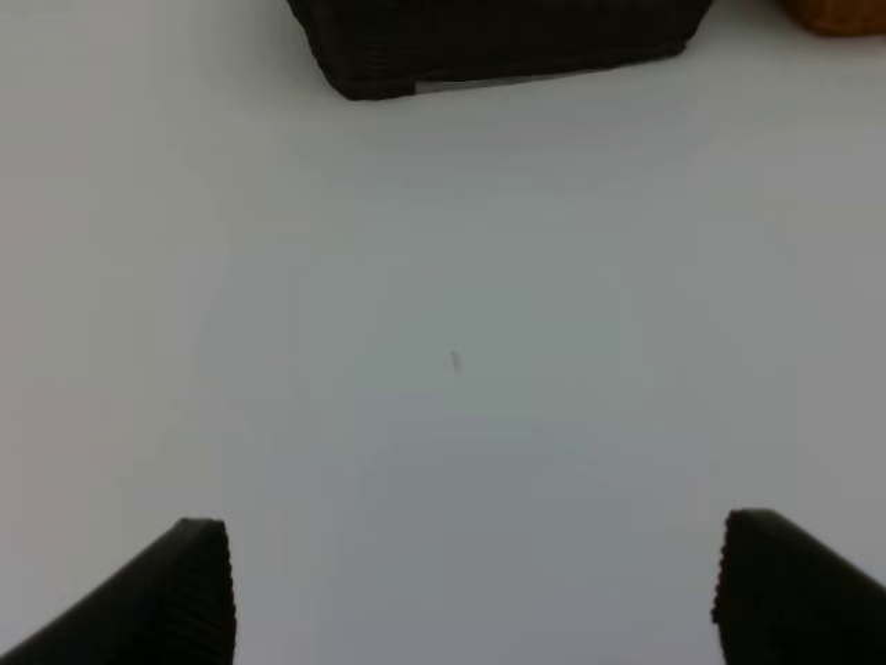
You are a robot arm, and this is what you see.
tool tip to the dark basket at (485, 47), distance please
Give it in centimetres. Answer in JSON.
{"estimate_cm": 43.5}
